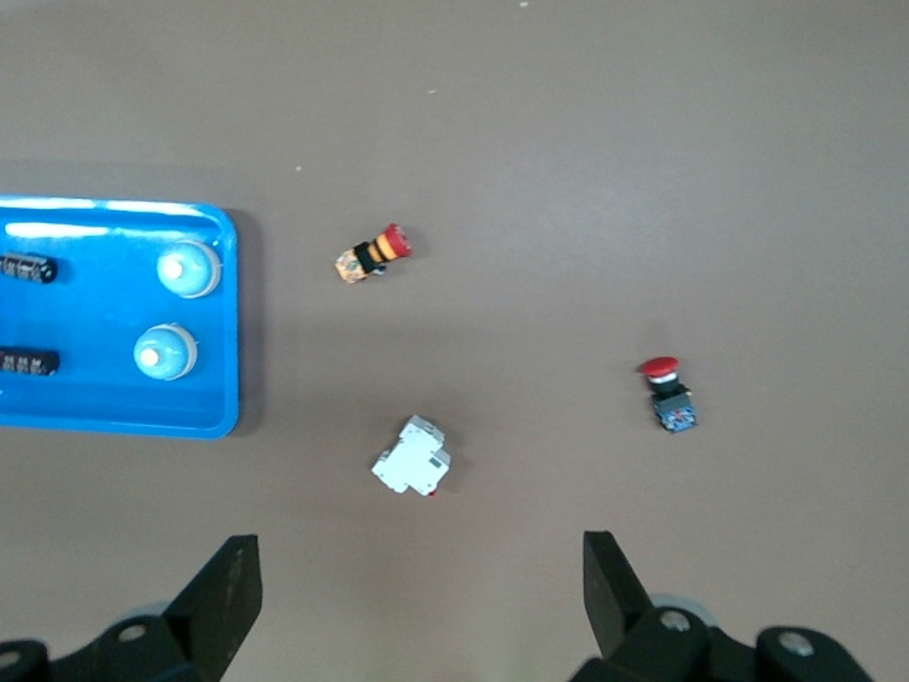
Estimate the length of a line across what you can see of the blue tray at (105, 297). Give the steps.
Actual span: about 26.1 cm
Edge pixels: (119, 201), (119, 432)
Apparent span = 432 - 201 = 231 px
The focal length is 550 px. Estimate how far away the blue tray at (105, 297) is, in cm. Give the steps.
Depth = focal length * actual span / apparent span = 550 * 26.1 / 231 = 62.1 cm
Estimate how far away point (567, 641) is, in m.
0.671
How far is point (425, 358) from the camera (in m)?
0.627
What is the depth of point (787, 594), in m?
0.643
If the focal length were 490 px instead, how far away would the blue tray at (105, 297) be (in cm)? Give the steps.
Depth = focal length * actual span / apparent span = 490 * 26.1 / 231 = 55.4 cm
